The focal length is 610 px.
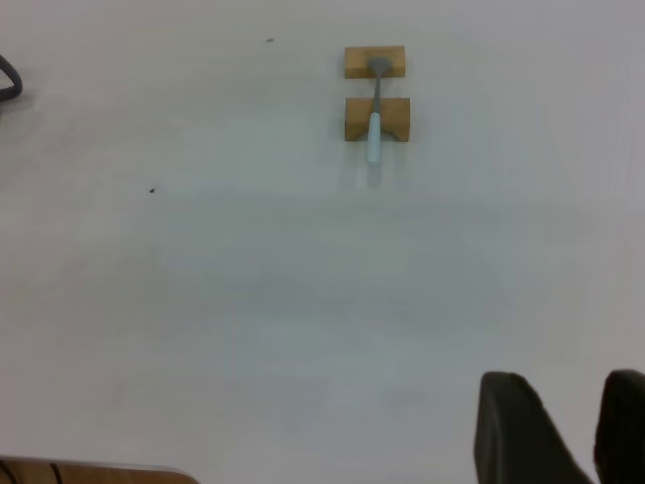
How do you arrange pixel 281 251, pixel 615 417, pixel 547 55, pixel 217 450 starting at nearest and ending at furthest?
pixel 615 417, pixel 217 450, pixel 281 251, pixel 547 55

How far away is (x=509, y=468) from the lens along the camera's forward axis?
3.40 inches

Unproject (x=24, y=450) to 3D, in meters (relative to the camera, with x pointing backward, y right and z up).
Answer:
(-0.461, -0.218, -0.151)

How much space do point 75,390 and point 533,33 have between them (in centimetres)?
55.5

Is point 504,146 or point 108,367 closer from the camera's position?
point 108,367

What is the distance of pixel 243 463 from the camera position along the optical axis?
1.473 feet

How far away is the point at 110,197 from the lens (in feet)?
1.861

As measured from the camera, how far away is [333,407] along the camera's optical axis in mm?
465

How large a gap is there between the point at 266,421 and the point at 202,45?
40.7 centimetres

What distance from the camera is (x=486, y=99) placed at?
23.76 inches

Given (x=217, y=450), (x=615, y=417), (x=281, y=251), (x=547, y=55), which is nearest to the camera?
(x=615, y=417)

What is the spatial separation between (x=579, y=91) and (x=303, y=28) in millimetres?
289

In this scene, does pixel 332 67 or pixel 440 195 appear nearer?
pixel 440 195

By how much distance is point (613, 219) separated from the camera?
53.2 cm

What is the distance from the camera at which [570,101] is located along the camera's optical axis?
0.597 m

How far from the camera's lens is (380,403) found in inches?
18.30

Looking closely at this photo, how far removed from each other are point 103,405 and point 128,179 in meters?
0.211

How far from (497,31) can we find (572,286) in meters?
0.296

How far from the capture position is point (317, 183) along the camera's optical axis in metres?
0.565

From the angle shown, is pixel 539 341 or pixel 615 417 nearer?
pixel 615 417

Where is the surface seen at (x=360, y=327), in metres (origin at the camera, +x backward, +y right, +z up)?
(-0.495, 0.034, -0.064)

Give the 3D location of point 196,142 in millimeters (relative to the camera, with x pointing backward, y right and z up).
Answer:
(-594, -118, 102)

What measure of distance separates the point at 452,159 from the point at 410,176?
4.3 centimetres
